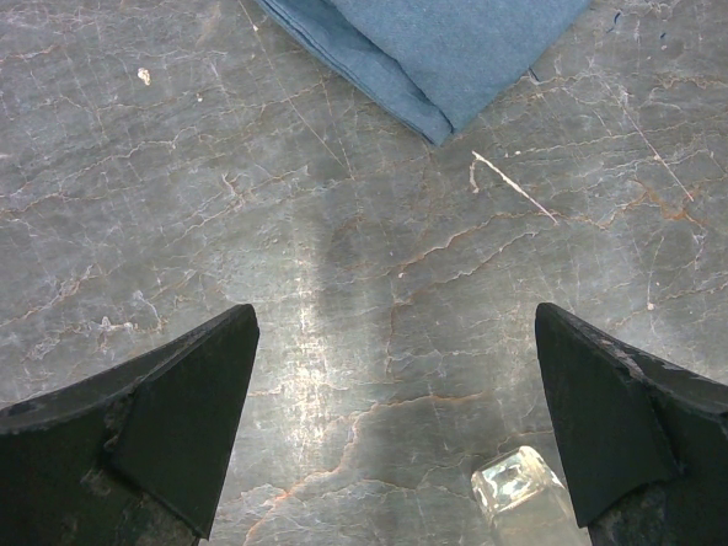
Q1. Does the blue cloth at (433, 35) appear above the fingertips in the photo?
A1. yes

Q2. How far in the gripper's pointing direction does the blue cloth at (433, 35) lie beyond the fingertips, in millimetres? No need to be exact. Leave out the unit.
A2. 173

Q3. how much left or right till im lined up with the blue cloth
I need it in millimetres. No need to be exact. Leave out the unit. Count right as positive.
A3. 21

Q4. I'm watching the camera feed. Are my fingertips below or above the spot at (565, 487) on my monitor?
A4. above

